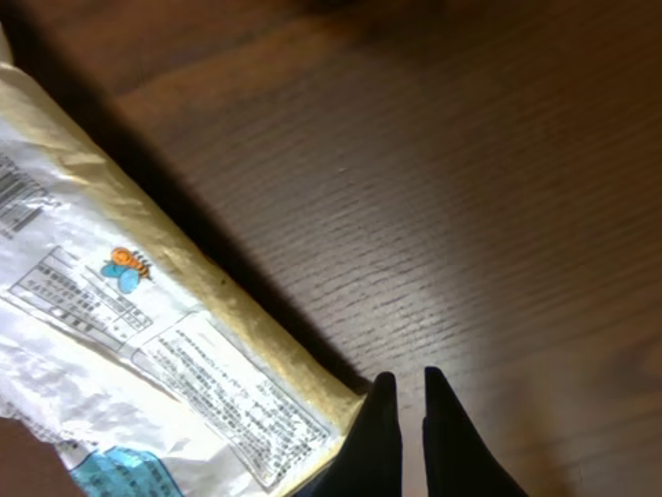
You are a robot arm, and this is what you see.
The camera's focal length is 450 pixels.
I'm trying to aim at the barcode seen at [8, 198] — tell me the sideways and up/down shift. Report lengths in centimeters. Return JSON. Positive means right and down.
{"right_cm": -12.2, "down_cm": -2.8}

